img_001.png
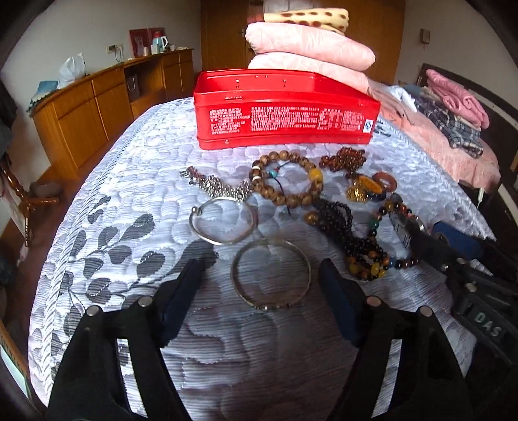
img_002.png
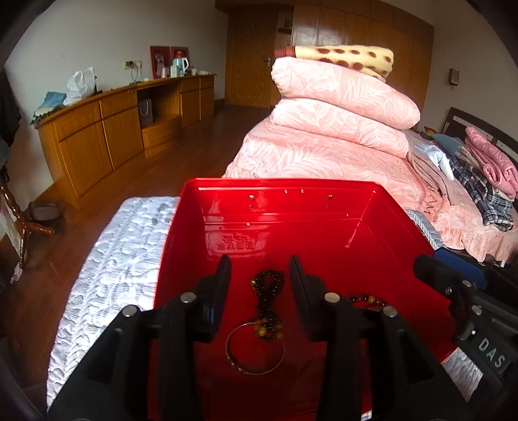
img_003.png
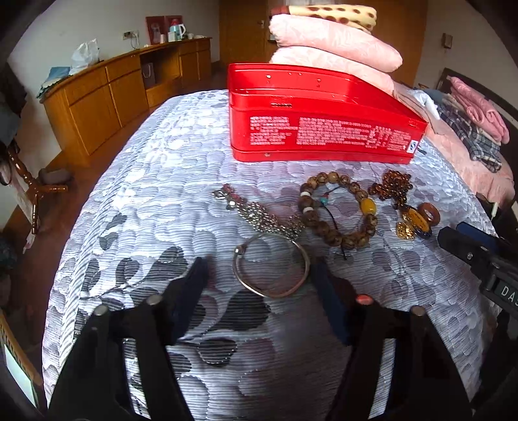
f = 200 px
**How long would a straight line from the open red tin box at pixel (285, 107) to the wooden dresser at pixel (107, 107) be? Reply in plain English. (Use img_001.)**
Straight line: 168.8 cm.

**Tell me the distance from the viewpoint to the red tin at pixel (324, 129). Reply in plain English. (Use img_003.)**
I'd say 17.2 cm.

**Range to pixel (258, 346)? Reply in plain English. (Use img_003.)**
Roughly 9.1 cm.

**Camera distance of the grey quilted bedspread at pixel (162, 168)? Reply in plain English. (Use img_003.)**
Roughly 18.5 cm from the viewpoint.

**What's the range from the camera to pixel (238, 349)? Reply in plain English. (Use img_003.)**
Approximately 8.9 cm.

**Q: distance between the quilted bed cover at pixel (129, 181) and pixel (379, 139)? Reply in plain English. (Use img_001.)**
36.7 cm

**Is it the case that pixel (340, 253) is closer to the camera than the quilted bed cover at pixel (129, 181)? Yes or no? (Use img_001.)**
Yes

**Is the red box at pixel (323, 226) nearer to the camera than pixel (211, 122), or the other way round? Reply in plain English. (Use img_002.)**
The red box at pixel (323, 226) is the nearer one.

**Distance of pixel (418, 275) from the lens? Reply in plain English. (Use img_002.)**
I'd say 10.2 cm.

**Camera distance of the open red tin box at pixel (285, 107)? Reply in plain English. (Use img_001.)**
19.6 cm from the camera.

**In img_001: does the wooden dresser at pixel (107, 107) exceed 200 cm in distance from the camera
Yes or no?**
No

